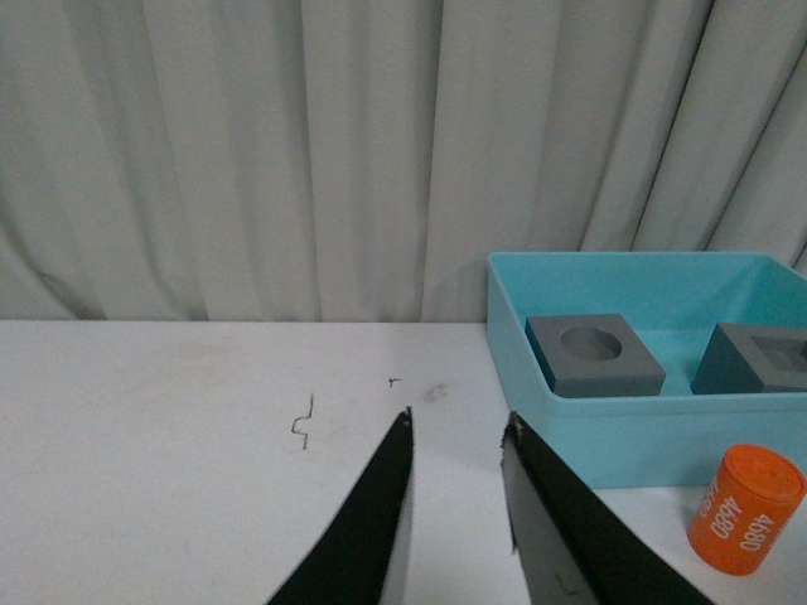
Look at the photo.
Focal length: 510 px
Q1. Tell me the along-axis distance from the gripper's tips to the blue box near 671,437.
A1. Approx. 19 centimetres.

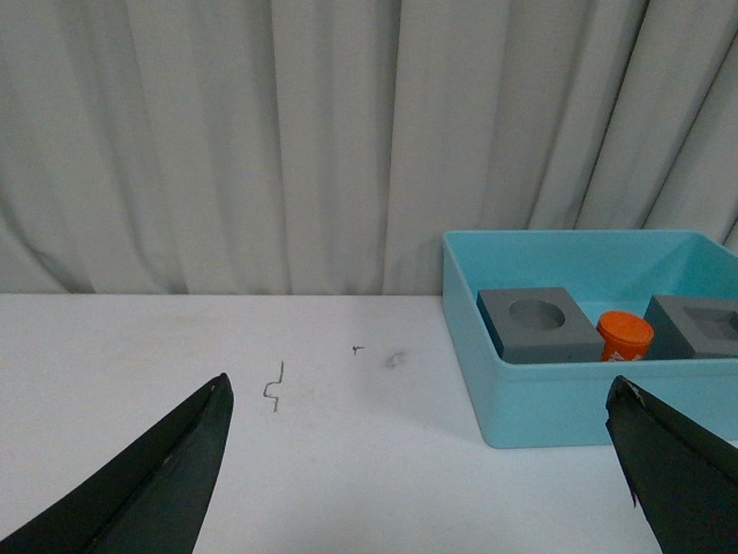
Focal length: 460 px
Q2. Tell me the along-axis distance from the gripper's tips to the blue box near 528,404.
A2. Approx. 19 centimetres.

